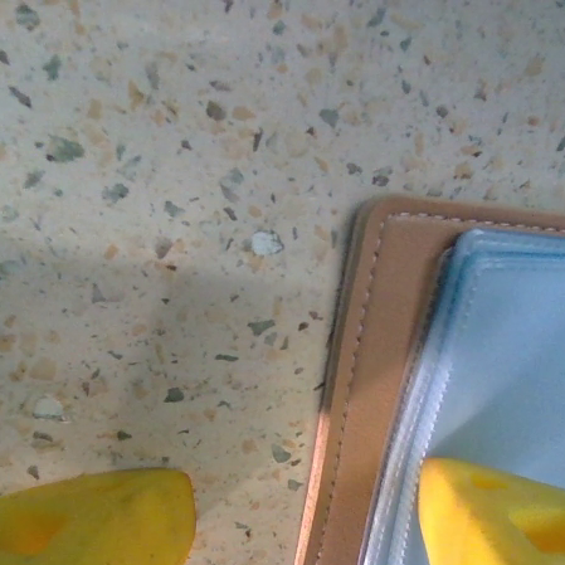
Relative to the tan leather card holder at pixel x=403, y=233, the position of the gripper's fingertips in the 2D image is lower.
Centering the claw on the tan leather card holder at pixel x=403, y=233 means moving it 16 mm right and 47 mm up.
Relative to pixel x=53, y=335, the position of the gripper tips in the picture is lower.
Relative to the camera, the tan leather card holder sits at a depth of 77 mm.
